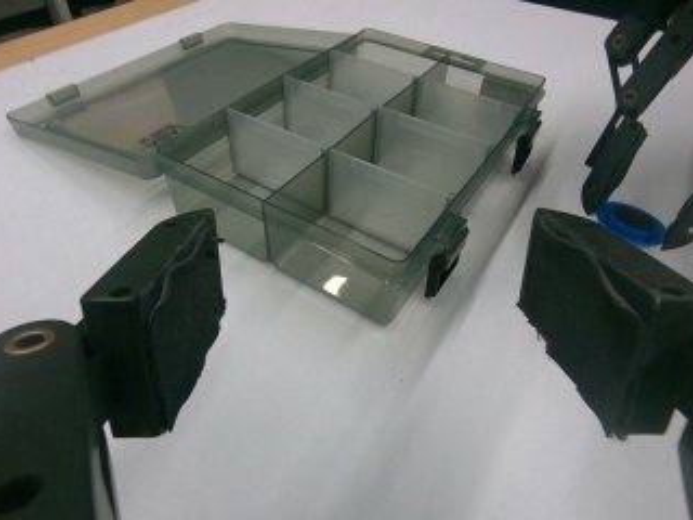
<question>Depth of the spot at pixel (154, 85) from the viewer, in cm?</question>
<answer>It's 34.0 cm away.</answer>
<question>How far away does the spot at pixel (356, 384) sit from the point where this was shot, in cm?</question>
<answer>Approximately 18.4 cm.</answer>
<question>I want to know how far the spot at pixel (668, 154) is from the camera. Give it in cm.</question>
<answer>I'd estimate 31.7 cm.</answer>
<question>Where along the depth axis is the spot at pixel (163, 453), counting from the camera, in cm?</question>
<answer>16.1 cm or so.</answer>
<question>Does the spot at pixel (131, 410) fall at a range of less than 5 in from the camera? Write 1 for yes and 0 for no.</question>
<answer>1</answer>
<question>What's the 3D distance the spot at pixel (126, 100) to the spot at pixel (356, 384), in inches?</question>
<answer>approx 10.3 in</answer>
